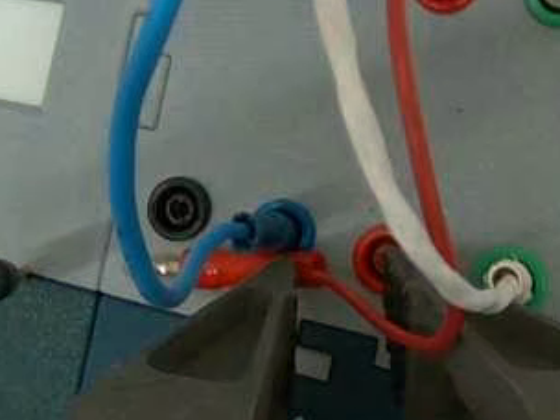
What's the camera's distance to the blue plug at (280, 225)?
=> 0.15 m
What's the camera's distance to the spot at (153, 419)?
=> 0.08 m
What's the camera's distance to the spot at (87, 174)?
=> 0.18 m
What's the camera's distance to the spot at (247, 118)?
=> 0.17 m
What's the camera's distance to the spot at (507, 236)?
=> 0.15 m
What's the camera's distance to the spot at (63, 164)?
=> 0.18 m
